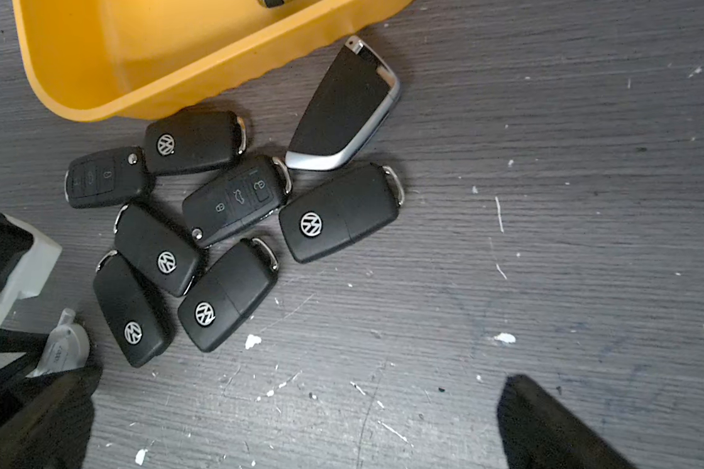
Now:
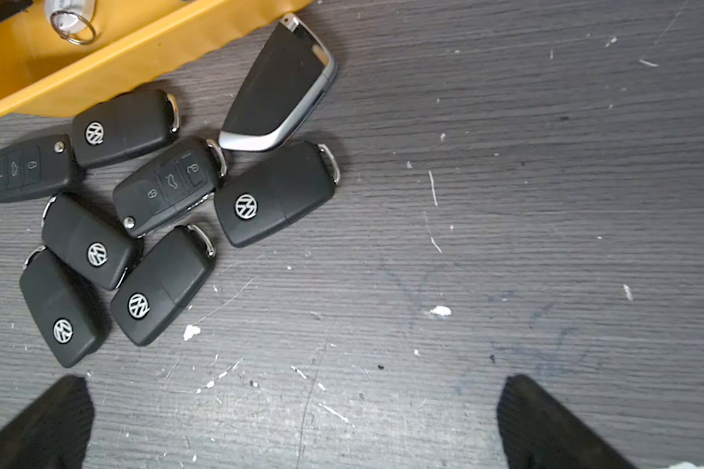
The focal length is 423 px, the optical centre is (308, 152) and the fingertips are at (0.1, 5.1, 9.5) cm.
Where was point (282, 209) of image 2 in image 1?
[346, 228]
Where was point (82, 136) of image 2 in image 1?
[153, 147]
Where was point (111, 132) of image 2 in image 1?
[181, 146]
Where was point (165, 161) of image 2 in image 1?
[233, 177]
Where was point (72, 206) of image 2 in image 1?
[143, 215]
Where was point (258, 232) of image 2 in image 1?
[322, 249]
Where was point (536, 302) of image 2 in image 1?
[607, 335]
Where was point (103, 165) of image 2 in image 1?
[172, 175]
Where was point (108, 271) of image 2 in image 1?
[176, 279]
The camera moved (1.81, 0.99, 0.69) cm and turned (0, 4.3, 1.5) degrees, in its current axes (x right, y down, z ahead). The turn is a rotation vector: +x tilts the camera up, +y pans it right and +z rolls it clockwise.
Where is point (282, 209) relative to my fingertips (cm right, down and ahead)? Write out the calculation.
Same point in image 1: (346, 228)
Lens distortion: small
With the camera's turn undone = (346, 228) rotated by (0, -4.3, -1.5) degrees = (316, 227)
Parallax in x = 316 - 282 = 34 px
Pixels from centre = 316 - 308 = 8 px
Depth = (focal length * move right - pixels from centre * move ahead) / parallax = (423 * 1.81 - 8 * 0.69) / 34 = (765.63 - 5.52) / 34 = 760.11 / 34 = 22.4 cm
Right of the camera ≈ -1.4 cm
Down from the camera ≈ 2.8 cm
From the fingertips = (right, down, depth) - fingertips = (-1.4, 2.8, 22.4) - (0.1, 5.1, 9.5) = (-1.5, -2.3, 12.9) cm
Between the fingers? no
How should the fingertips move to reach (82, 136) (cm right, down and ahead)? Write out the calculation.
Same point in image 1: (153, 147)
Lens distortion: small
With the camera's turn undone = (153, 147) rotated by (0, -4.3, -1.5) degrees = (116, 151)
Parallax in x = 116 - 82 = 34 px
Pixels from centre = 116 - 308 = -192 px
Depth = (focal length * move right - pixels from centre * move ahead) / parallax = (423 * 1.81 - (-192) * 0.69) / 34 = (765.63 - (-132.48)) / 34 = 898.11 / 34 = 26.4 cm
Right of the camera = (x - centre x) * depth / focal length = (82 - 308) * 26.4 / 423 = -14.1 cm
Down from the camera = (y - centre y) * depth / focal length = (136 - 152) * 26.4 / 423 = -1.0 cm
From the fingertips = (right, down, depth) - fingertips = (-14.1, -1.0, 26.4) - (0.1, 5.1, 9.5) = (-14.2, -6.1, 16.9) cm
Between the fingers? no
